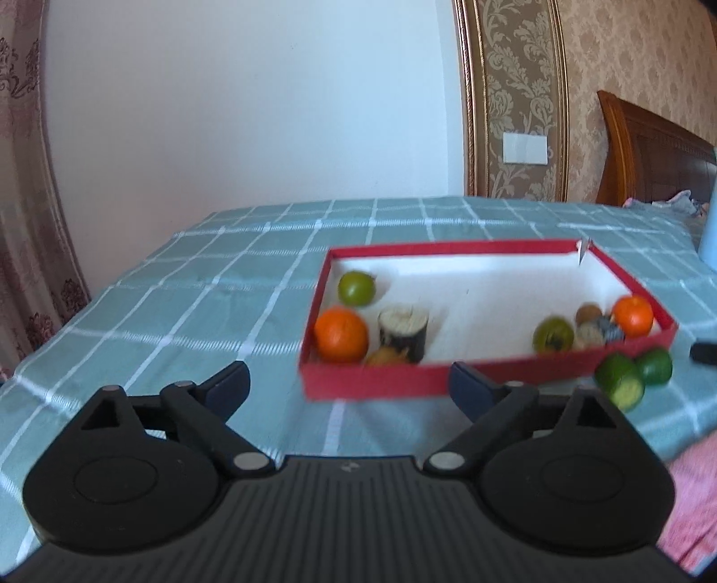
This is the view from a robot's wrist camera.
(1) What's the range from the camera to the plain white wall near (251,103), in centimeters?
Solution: That's 74.7cm.
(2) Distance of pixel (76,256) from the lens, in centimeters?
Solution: Depth: 79.5cm.
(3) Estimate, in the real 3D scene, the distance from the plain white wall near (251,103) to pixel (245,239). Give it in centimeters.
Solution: 46.2cm
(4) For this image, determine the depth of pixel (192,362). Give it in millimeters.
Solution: I'd estimate 254mm.
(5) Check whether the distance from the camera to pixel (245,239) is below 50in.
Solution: Yes.
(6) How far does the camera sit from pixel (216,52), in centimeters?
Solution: Depth: 66.5cm.
